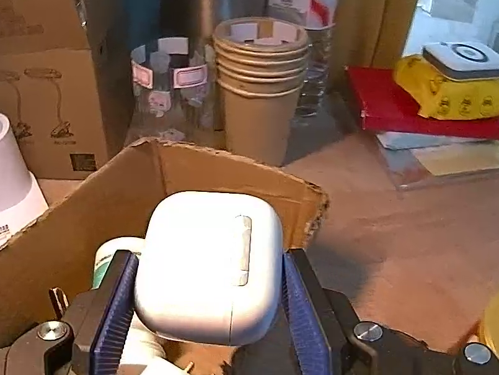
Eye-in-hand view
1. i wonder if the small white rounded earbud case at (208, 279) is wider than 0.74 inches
yep
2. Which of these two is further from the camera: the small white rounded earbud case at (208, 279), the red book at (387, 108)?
red book
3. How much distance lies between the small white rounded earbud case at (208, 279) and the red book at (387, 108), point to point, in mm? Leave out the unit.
304
